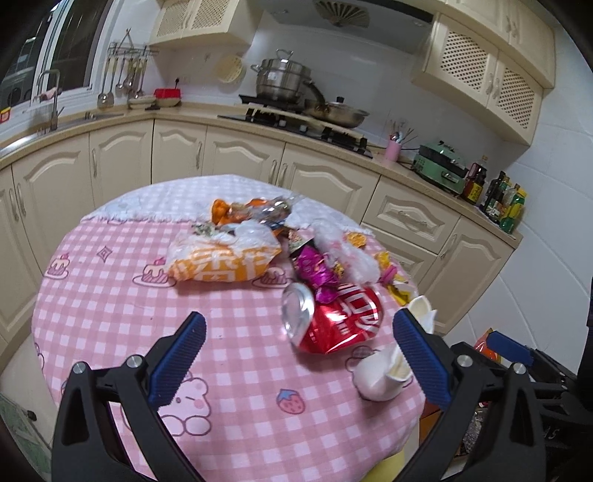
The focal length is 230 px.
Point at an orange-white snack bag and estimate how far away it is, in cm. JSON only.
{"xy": [219, 263], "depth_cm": 23.2}
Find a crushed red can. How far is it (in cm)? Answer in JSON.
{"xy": [334, 319], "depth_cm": 21.1}
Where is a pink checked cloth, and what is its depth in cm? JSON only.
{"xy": [111, 311], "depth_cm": 17.0}
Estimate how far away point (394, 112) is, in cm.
111.6
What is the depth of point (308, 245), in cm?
30.6
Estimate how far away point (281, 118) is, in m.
0.97
